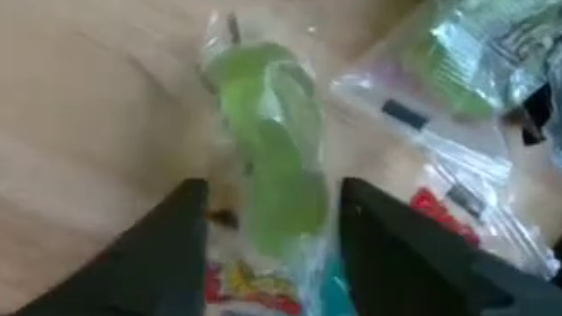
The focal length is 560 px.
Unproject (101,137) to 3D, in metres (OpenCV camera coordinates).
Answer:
(-0.036, -0.004, 0.109)

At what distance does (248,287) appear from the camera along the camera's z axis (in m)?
0.135

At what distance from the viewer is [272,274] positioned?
134mm

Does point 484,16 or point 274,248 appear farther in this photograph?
point 274,248

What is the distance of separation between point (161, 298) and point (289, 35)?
0.218ft

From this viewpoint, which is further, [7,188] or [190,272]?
[7,188]

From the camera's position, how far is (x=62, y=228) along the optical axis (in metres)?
0.114

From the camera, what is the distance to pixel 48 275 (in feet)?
0.386

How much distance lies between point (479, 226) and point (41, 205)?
0.347 feet

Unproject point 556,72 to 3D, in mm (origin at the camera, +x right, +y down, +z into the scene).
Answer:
(54, -17, 113)

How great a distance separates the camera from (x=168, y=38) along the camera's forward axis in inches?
4.15

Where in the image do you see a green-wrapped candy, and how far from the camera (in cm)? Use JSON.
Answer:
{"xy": [260, 132], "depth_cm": 11.5}

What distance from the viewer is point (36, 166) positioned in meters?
0.107

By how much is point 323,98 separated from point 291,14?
20 millimetres

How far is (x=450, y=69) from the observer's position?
108mm

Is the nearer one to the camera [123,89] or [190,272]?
[190,272]

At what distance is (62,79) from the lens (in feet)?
0.335

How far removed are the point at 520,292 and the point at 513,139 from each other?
81 millimetres
